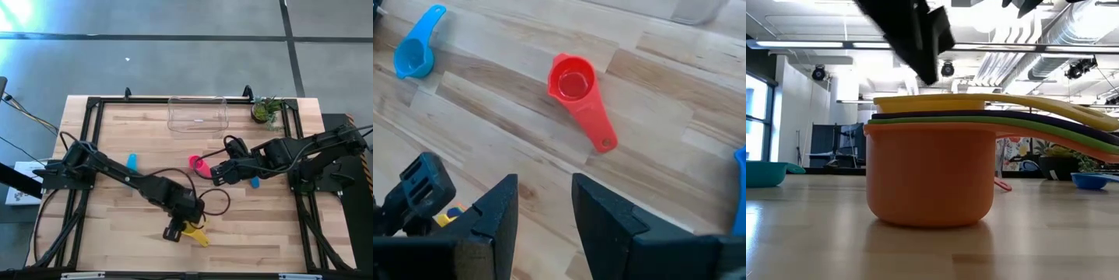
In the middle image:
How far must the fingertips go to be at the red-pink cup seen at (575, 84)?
My estimate: 26.1 centimeters.
